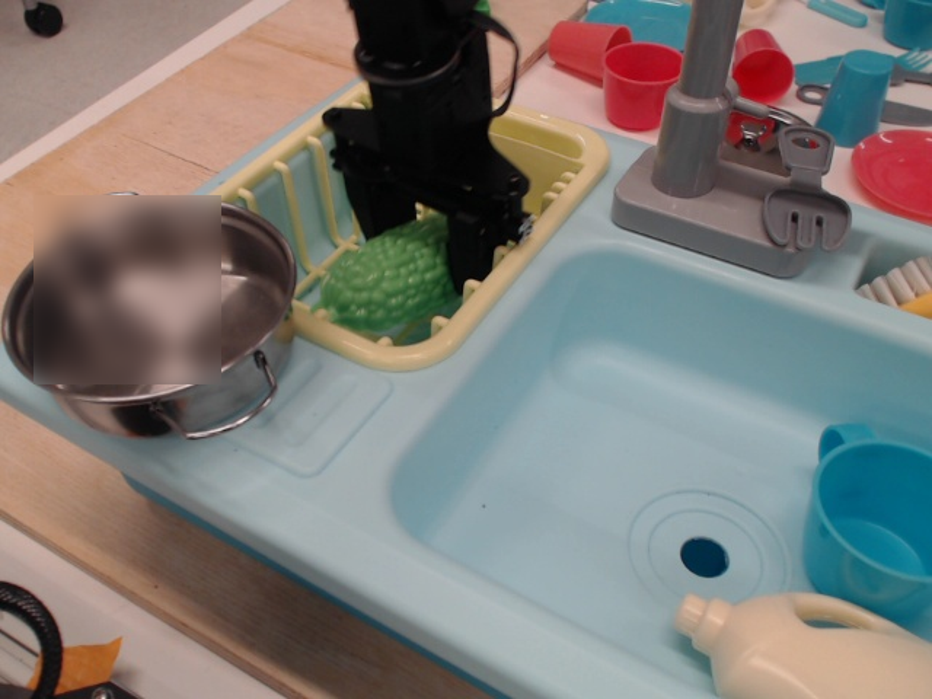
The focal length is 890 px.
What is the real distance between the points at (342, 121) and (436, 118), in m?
0.05
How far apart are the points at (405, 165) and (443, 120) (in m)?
0.03
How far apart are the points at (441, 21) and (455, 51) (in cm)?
1.2
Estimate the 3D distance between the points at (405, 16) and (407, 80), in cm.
2.2
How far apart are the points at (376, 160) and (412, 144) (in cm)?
3.8
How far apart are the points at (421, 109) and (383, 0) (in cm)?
4.3
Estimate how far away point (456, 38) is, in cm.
32.4
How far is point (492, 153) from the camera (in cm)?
35.3
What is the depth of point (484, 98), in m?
0.36
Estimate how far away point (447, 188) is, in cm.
36.8
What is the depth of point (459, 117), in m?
0.35
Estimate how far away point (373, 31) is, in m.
0.31
